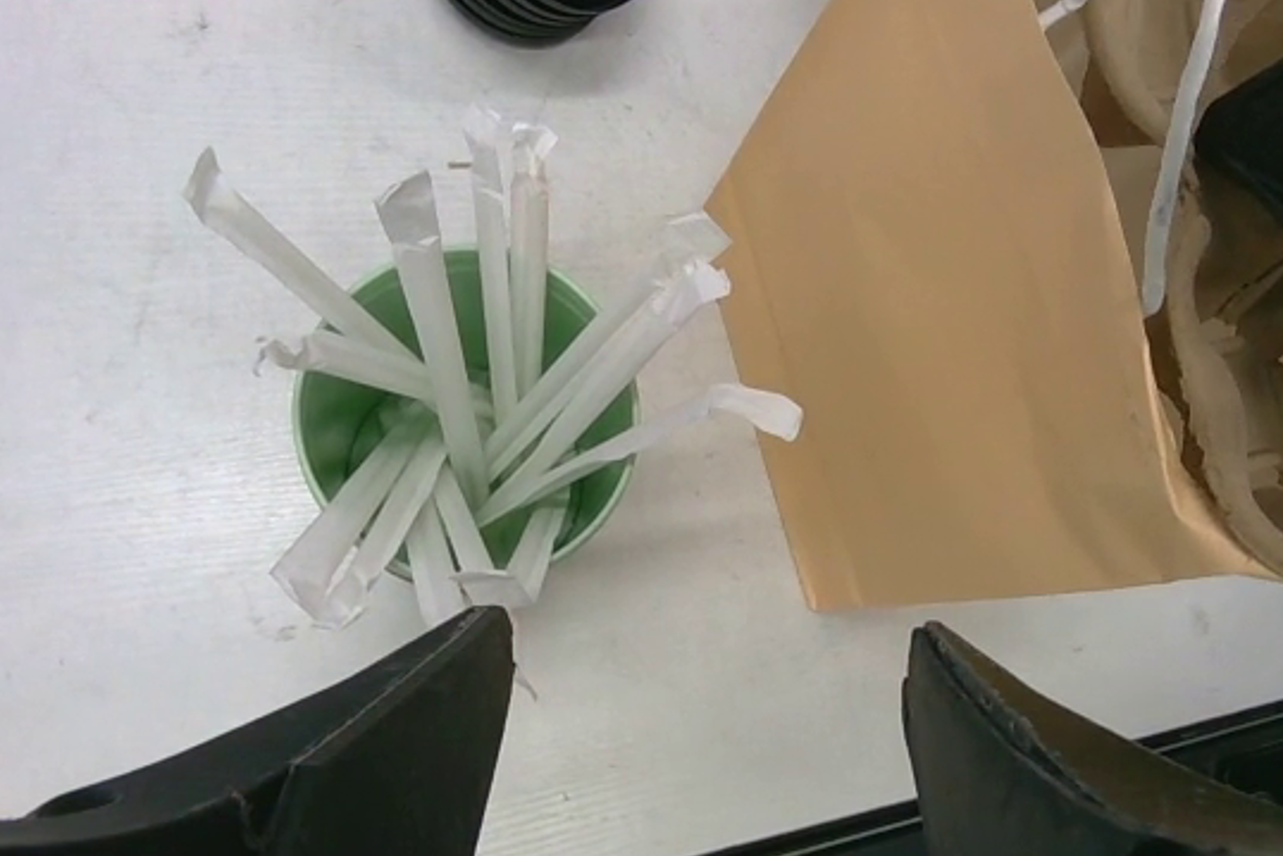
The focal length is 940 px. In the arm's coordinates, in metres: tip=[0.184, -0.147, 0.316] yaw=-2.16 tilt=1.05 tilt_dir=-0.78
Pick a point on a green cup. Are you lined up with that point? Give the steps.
Green cup: pixel (337, 416)
Spot straight below the gripper: (530, 644)
Gap right in the picture ≈ -0.076 m
Gap up in the picture ≈ 0.073 m
Picture right, in the arm's axes = (cos(yaw), sin(yaw)) = (cos(-2.16), sin(-2.16)) = (-0.556, -0.831)
Picture up, in the arm's axes = (-sin(yaw), cos(yaw)) = (0.831, -0.556)
Move = gap right * picture right + gap up * picture up = -0.076 * (-0.556, -0.831) + 0.073 * (0.831, -0.556) = (0.103, 0.023) m
Target = tip + move = (0.184, -0.147) + (0.103, 0.023) = (0.287, -0.124) m
Length of the move = sqrt(0.103^2 + 0.023^2) = 0.106 m
Lined up (within 0.02 m)? 0.106 >= 0.02, so no
